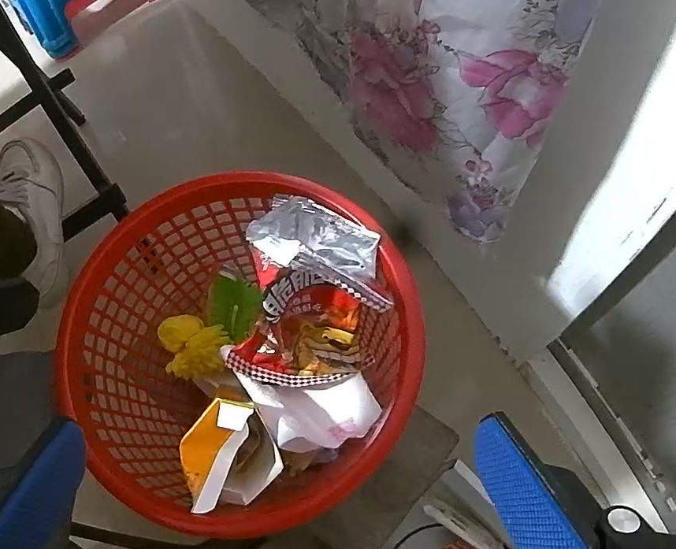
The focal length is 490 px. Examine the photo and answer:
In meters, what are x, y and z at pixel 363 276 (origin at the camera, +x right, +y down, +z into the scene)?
(0.013, 0.001, 0.255)

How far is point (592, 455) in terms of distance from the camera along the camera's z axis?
0.537 metres

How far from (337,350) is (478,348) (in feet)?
1.406

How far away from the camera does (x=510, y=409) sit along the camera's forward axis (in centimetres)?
61.7

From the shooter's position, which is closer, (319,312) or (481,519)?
(319,312)

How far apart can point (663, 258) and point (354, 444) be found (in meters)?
0.284

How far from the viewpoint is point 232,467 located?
25.7 centimetres

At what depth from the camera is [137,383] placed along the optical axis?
1.038ft

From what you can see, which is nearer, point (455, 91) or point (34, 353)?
point (455, 91)

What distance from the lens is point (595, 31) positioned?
0.243m

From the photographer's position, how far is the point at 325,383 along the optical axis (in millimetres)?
289

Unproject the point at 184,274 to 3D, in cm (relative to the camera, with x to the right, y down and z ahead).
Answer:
(-11.1, 0.0, 34.1)

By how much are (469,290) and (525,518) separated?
0.582 m

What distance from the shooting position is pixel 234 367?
27.9 centimetres

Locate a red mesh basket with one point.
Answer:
[114,298]

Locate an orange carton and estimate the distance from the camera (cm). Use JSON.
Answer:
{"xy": [224, 447], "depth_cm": 24.2}

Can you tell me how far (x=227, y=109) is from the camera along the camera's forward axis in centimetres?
88.2

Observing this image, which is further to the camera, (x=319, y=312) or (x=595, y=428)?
(x=595, y=428)

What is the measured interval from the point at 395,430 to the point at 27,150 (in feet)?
2.004
